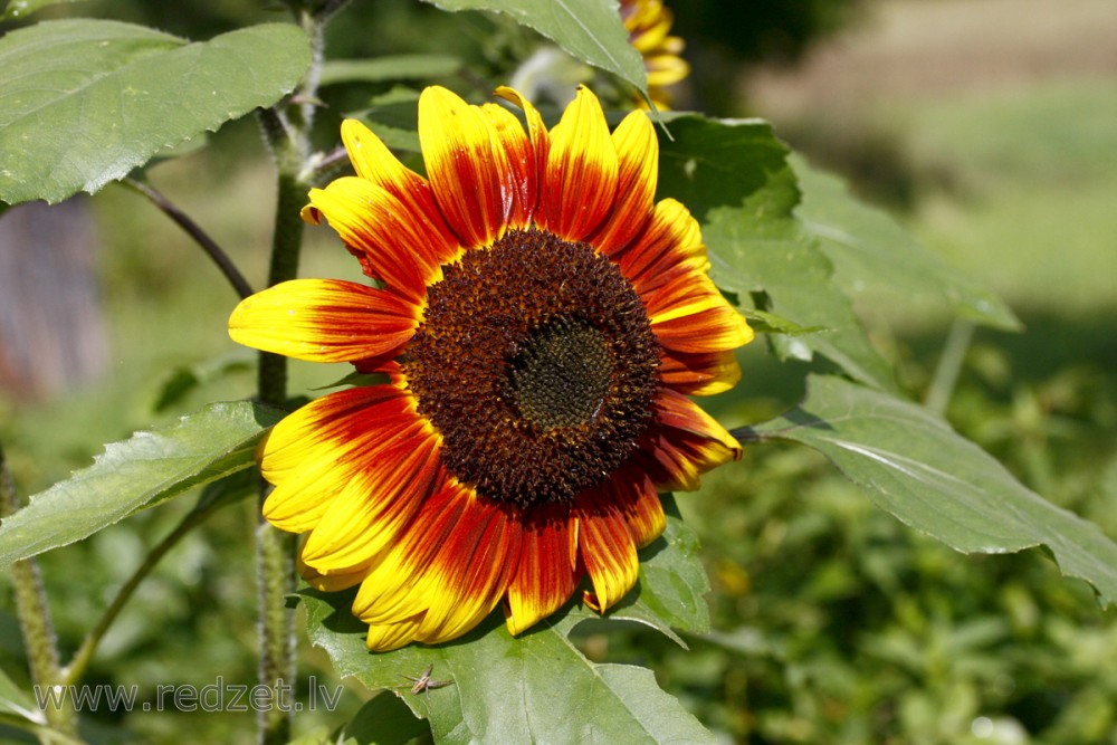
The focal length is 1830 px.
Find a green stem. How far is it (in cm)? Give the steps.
Pixel: (130, 590)
Edge pixels: (65, 681), (212, 503)
Size in the image = √((212 - 65)² + (681 - 503)²) = 231 px
Physical size ≈ 6.4 cm
Distance from the camera = focal length × physical size / size in the image = 1830 × 6.4 / 231 = 50.7 cm
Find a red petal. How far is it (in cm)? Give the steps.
Pixel: (325, 320)
Edge pixels: (229, 320), (417, 322)
Size in the image = √((417 - 229)² + (322 - 320)²) = 188 px
Physical size ≈ 4.2 cm
Distance from the camera = focal length × physical size / size in the image = 1830 × 4.2 / 188 = 40.9 cm
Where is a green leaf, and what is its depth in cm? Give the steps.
Pixel: (763, 236)
Edge pixels: (680, 117), (884, 388)
Size in the image = √((884 - 680)² + (388 - 117)²) = 339 px
Physical size ≈ 9.1 cm
Distance from the camera = focal length × physical size / size in the image = 1830 × 9.1 / 339 = 49.1 cm
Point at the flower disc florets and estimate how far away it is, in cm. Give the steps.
Pixel: (533, 368)
Edge pixels: (528, 231), (540, 502)
Size in the image = √((540 - 528)² + (502 - 231)²) = 271 px
Physical size ≈ 6.2 cm
Distance from the camera = focal length × physical size / size in the image = 1830 × 6.2 / 271 = 41.9 cm
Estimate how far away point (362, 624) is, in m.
0.416
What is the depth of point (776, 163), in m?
0.489
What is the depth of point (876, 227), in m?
0.583
